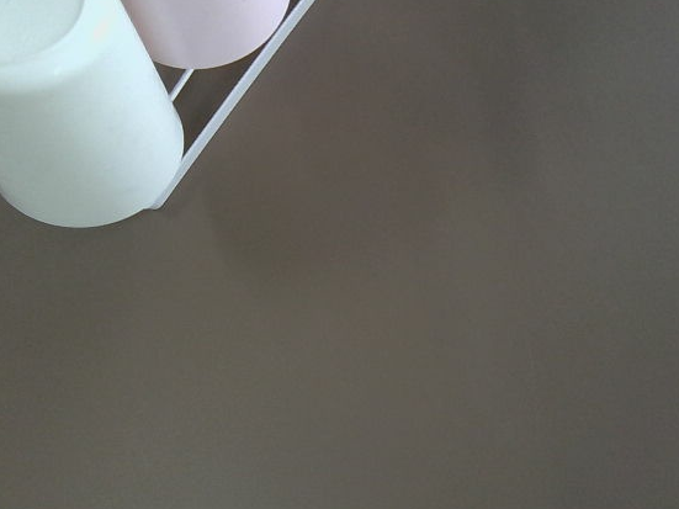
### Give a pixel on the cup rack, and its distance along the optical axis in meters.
(x=237, y=95), 0.313 m

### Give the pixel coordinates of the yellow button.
I don't see any yellow button in this image.

